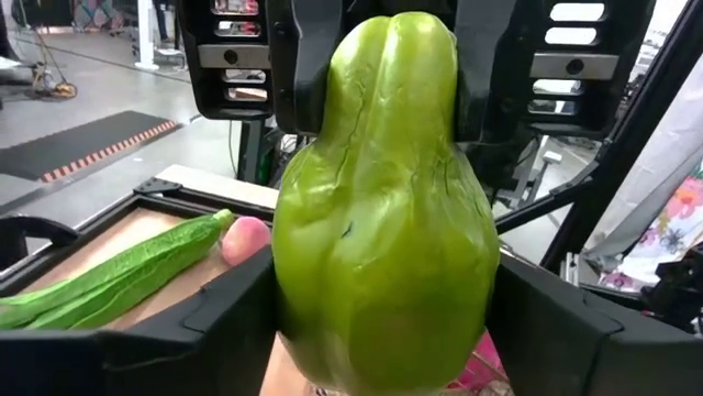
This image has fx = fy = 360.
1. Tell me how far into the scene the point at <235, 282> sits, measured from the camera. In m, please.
0.08 m
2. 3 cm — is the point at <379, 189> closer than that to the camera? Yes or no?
No
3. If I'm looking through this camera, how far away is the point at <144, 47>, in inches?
186 in
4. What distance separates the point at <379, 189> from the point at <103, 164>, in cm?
291 cm
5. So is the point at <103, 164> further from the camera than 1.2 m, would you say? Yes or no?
Yes
